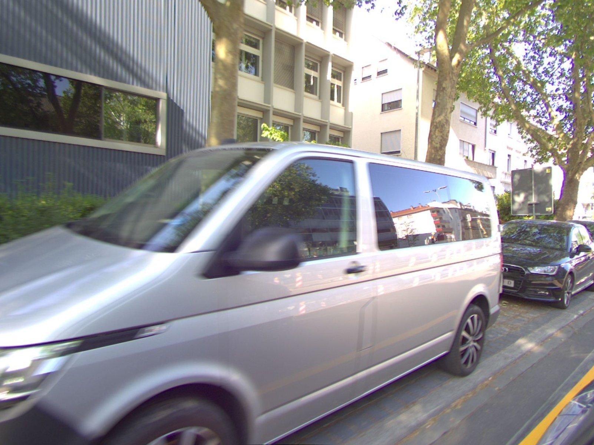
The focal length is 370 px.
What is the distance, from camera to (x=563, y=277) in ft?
19.9

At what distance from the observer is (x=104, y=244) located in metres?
1.66

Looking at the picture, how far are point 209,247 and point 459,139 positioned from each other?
30497 mm

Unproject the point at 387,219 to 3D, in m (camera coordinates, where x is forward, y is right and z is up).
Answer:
(2.36, 0.57, 0.02)

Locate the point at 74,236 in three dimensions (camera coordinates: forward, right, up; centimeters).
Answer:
(204, -126, -7)

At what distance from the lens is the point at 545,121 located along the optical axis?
78.5 ft

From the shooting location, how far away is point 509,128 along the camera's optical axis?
3678 centimetres

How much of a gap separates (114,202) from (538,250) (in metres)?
6.73

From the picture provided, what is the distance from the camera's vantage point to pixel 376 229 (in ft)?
8.20

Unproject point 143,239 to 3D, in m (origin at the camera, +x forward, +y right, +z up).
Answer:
(1.71, -0.72, -0.08)

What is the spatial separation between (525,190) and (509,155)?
89.9 feet

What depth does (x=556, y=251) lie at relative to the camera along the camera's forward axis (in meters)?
6.45

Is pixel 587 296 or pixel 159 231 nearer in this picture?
pixel 159 231

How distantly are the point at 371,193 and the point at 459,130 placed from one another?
3049 cm

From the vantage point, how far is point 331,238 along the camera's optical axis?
8.30 ft

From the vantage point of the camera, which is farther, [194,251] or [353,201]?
[194,251]

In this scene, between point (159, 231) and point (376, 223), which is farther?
point (376, 223)

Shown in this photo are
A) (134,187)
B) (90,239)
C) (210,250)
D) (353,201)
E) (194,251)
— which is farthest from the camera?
(210,250)

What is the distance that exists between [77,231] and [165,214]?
2.16 feet

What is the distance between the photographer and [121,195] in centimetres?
290

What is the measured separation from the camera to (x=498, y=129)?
35053mm

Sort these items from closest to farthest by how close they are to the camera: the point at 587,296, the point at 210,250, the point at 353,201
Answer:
the point at 353,201 < the point at 210,250 < the point at 587,296

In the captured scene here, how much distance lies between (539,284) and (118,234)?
6553 mm
